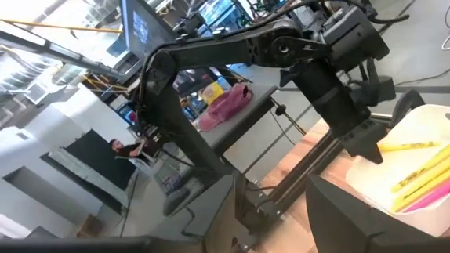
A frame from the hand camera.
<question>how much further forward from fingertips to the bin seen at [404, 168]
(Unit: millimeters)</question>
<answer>316mm along the approach axis.</answer>
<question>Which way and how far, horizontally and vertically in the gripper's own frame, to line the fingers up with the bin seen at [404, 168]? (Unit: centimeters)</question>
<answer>Move 27.1cm right and 14.9cm down.</answer>
